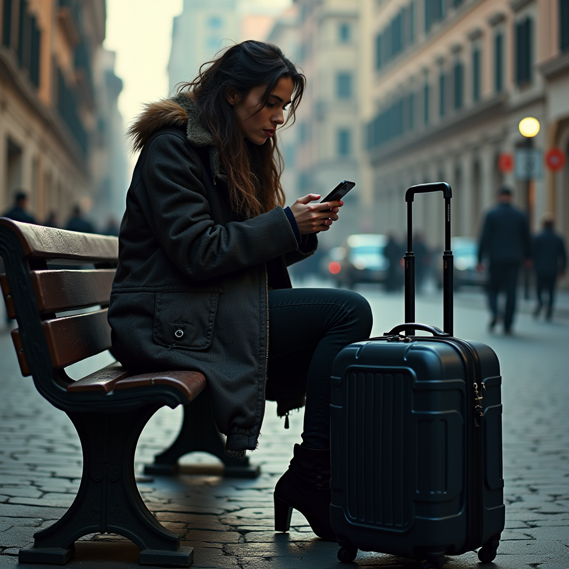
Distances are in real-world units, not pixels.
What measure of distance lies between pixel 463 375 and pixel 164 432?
10.1 feet

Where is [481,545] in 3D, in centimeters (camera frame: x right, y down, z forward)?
(58, 77, 285)

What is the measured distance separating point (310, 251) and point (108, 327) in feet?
2.97

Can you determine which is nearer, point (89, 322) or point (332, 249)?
point (89, 322)

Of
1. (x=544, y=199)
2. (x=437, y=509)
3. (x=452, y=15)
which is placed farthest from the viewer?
(x=452, y=15)

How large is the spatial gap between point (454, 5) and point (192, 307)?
35459mm

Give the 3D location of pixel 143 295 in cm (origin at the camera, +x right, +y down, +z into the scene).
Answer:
(-45, 4, 307)

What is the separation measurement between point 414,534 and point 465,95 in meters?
33.6

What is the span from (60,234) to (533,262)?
50.0 feet

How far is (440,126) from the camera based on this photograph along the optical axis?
37219 mm

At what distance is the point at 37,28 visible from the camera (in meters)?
24.3

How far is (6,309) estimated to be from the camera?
2906 mm

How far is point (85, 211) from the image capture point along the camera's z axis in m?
50.2

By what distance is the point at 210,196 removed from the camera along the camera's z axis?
320 centimetres

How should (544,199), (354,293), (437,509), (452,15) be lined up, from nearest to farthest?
(437,509) → (354,293) → (544,199) → (452,15)

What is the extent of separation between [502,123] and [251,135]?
28527mm

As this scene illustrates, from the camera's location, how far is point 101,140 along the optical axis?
62750 mm

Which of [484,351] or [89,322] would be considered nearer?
[484,351]

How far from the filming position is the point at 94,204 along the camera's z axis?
64.2 metres

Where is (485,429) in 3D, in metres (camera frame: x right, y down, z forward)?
(0.59, 0.42, 2.83)

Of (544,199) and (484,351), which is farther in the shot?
(544,199)

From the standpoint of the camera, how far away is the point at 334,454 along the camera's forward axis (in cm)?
289

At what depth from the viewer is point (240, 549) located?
3113 millimetres
